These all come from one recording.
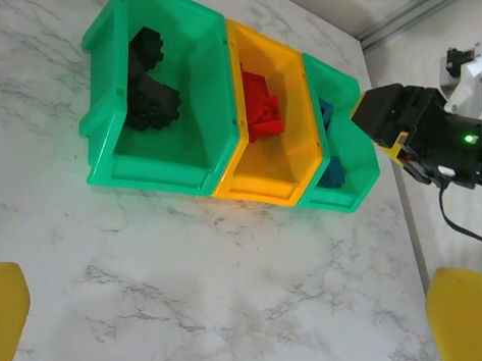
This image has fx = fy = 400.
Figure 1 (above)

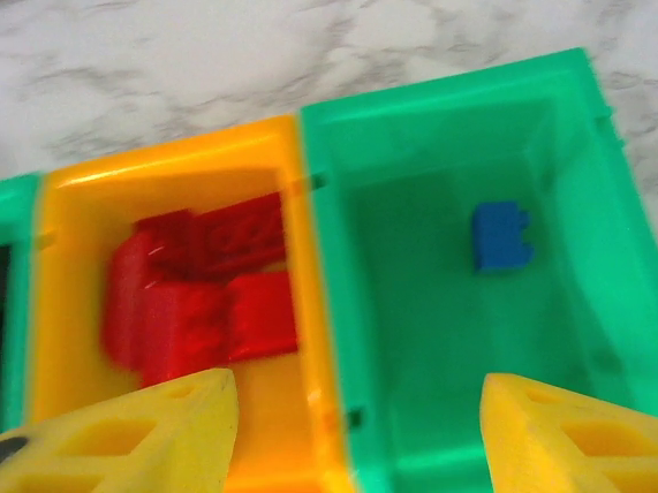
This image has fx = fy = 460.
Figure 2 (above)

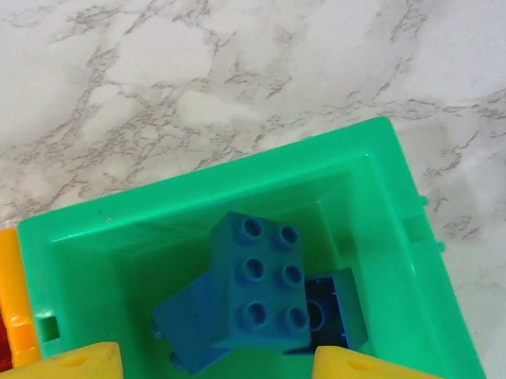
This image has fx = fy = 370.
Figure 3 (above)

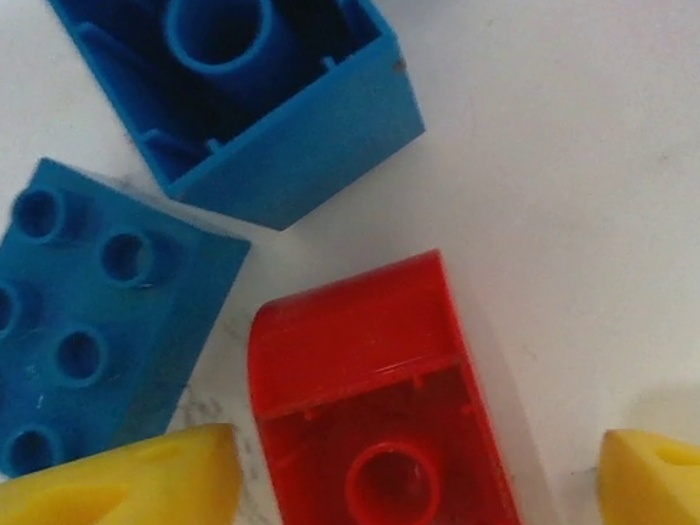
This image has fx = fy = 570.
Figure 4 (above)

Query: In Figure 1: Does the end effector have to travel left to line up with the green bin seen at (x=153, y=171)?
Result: yes
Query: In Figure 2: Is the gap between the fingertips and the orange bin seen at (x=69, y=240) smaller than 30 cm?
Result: yes
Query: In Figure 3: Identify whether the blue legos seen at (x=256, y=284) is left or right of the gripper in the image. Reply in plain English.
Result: To line up with the blue legos seen at (x=256, y=284), the gripper must shift right.
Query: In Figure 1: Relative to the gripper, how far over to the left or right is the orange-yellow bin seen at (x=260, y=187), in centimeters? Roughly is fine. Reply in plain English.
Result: Seen from the wrist camera, the orange-yellow bin seen at (x=260, y=187) is offset from the fingertips by 3 cm right.
